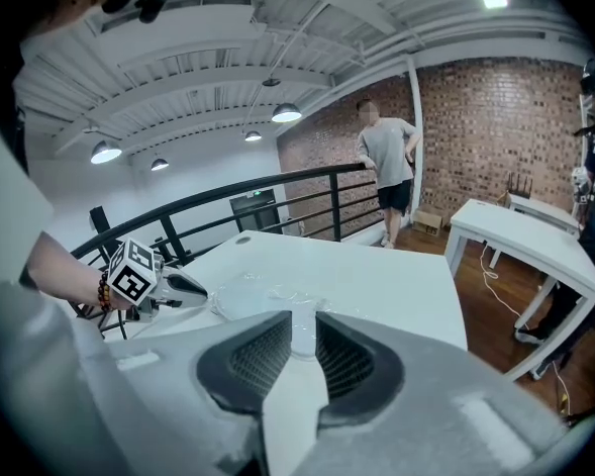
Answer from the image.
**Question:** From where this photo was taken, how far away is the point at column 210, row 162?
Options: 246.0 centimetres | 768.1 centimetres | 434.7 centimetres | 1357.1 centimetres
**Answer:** 434.7 centimetres

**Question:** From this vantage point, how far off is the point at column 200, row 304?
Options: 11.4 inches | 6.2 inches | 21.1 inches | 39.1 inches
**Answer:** 11.4 inches

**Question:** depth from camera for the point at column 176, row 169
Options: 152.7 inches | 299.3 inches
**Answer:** 152.7 inches

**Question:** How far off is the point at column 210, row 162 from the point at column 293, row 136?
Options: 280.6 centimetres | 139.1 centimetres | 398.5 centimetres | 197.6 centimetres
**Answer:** 280.6 centimetres

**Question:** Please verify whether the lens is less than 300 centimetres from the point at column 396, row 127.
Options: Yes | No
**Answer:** Yes

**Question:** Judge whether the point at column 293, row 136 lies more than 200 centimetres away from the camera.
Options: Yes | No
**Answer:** Yes

